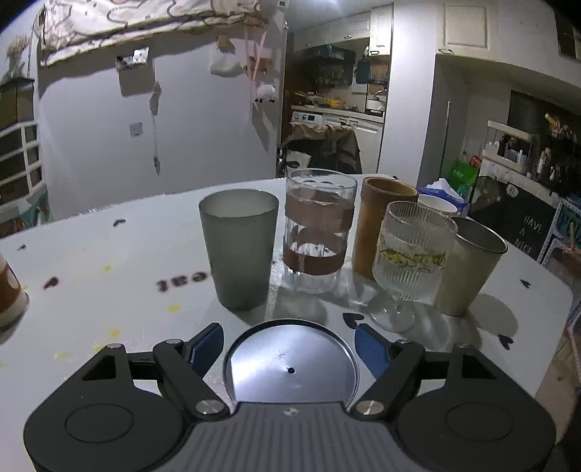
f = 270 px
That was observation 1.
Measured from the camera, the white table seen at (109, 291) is 28.5 cm away.
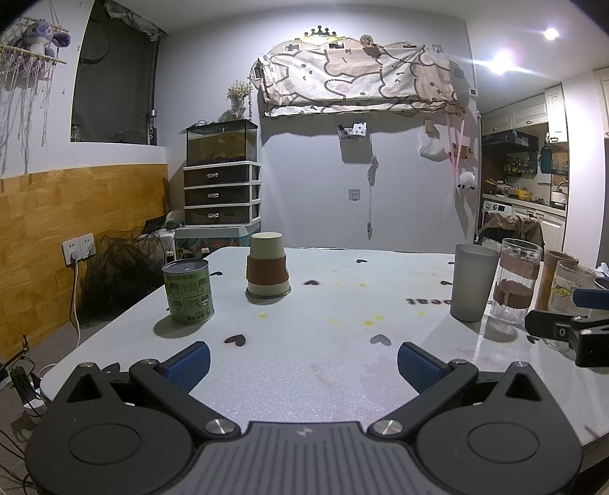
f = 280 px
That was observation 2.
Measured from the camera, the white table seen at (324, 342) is 35.6 cm away.
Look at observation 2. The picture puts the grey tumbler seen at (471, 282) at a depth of 36.9 cm.
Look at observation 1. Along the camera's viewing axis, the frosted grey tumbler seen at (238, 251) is 24.0 cm out.
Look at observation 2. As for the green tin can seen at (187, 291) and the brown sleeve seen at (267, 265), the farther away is the brown sleeve.
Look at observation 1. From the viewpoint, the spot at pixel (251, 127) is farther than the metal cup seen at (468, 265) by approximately 86.9 cm.
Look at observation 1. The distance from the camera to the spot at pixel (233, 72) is 92.3 cm.
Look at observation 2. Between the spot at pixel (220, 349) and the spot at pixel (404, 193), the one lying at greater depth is the spot at pixel (404, 193).
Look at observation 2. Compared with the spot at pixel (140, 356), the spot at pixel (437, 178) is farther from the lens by 89.6 cm.
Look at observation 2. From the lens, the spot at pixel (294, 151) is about 127.4 cm away.
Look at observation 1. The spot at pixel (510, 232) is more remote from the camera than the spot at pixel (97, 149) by 37.4 cm.
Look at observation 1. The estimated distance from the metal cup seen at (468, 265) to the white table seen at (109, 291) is 42.0 cm.
